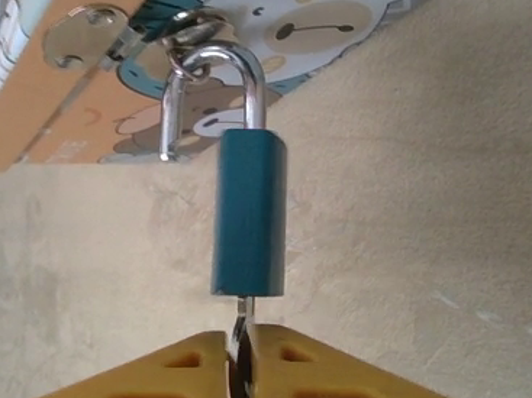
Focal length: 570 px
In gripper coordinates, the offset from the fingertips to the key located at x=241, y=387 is 2 millimetres left, 2 millimetres down and 3 millimetres back.
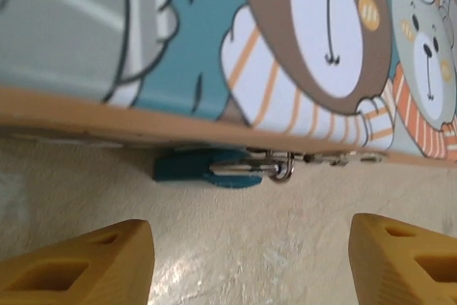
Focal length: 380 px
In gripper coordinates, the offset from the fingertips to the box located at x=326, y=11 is 13 millimetres right, 56 millimetres up and 2 millimetres forward.
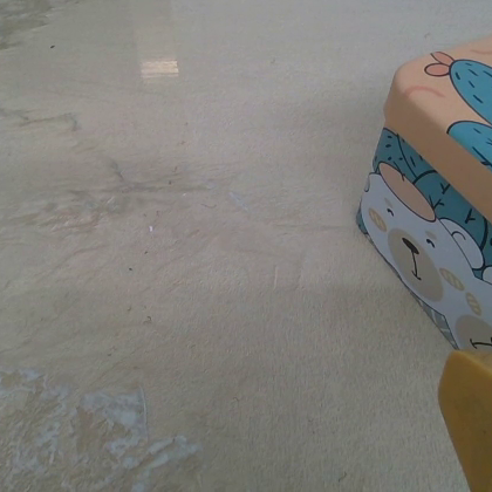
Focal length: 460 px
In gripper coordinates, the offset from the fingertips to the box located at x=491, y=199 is 75 millimetres right, 20 millimetres up and 45 millimetres forward.
